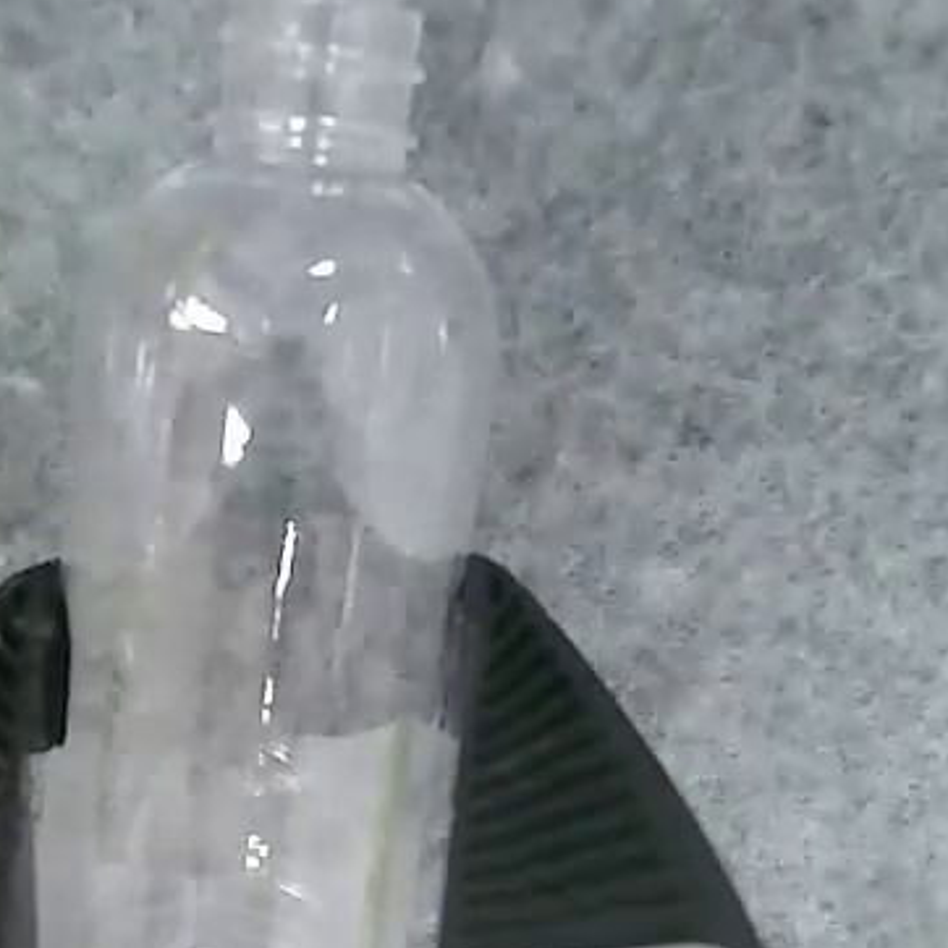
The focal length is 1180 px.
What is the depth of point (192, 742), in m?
0.135
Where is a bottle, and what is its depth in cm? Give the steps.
Position in the image: (284, 373)
Edge pixels: (68, 510), (468, 542)
Span in the image = √((468 - 68)² + (542 - 510)²) = 401 px
True span ≈ 4.7 cm
Depth = focal length × true span / span in the image = 1180 × 4.7 / 401 = 13.8 cm
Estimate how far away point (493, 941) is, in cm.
8.4
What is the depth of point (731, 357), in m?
0.145
